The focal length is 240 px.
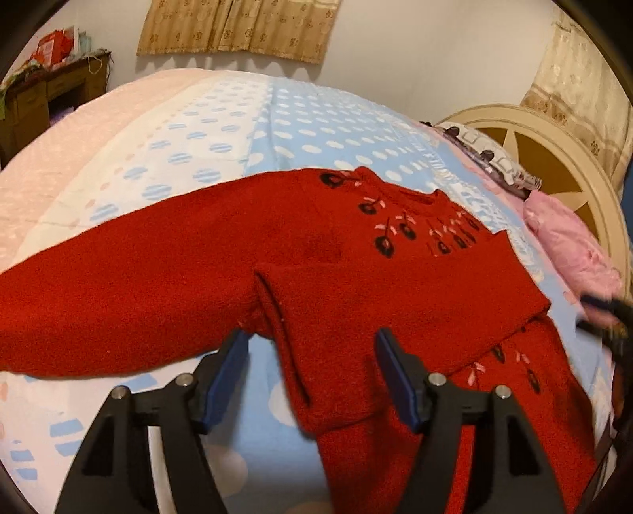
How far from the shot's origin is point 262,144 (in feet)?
0.987

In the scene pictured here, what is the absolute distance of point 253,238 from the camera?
0.590 ft

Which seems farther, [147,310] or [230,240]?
[230,240]

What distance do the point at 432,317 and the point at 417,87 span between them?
229.6 centimetres

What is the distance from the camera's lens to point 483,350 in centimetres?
16.1

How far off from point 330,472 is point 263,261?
5.51 inches

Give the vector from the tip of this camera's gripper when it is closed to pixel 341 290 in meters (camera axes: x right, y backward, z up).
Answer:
(0.022, -0.036, 0.022)

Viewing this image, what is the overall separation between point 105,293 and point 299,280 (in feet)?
0.431

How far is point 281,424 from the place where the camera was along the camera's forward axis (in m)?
0.107

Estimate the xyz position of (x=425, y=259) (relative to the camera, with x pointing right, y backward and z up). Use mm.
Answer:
(115, -220, 11)

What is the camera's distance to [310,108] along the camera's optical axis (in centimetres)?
50.9

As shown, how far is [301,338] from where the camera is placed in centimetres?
13.3

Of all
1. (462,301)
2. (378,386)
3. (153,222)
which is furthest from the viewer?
(462,301)

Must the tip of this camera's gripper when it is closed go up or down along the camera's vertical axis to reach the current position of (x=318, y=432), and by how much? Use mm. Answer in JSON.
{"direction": "down", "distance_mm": 49}

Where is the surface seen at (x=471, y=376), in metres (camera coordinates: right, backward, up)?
(0.126, -0.144, -0.082)

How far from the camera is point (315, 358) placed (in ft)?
0.421

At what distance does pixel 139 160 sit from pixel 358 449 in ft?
1.116

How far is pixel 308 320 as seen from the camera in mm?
143

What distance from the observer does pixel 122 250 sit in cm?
13.9

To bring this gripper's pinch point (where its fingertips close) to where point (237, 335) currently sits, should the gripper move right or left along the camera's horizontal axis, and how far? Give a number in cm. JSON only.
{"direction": "left", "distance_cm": 3.4}

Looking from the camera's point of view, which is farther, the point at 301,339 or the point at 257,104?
the point at 257,104

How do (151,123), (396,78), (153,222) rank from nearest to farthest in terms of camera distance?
(153,222)
(151,123)
(396,78)

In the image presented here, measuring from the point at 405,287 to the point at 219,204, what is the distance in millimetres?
174

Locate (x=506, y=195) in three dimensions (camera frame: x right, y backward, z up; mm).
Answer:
(751, -661, 288)

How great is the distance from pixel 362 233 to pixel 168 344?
0.186m

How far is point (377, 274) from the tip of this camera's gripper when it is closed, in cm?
8.6

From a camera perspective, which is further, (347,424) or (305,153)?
(305,153)
